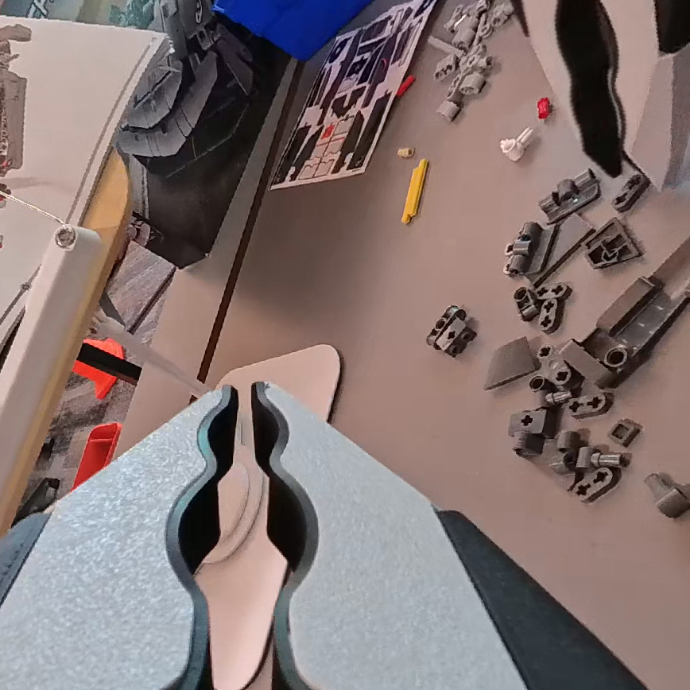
<question>Which is nearest the camera out of the point at (x=586, y=595) and the sticker sheet located at (x=356, y=91)?</question>
<answer>the point at (x=586, y=595)</answer>
<question>distance from camera to the point at (x=519, y=303) in centimetres?</question>
<answer>31.3 cm</answer>
<question>Please report the distance between the lens and the point at (x=315, y=381). I need it in centimetres.</question>
<answer>41.8 cm</answer>
<question>From the camera's viewpoint, is the point at (x=141, y=191) closer in than the point at (x=633, y=113)? Answer yes or no.</question>
<answer>no</answer>
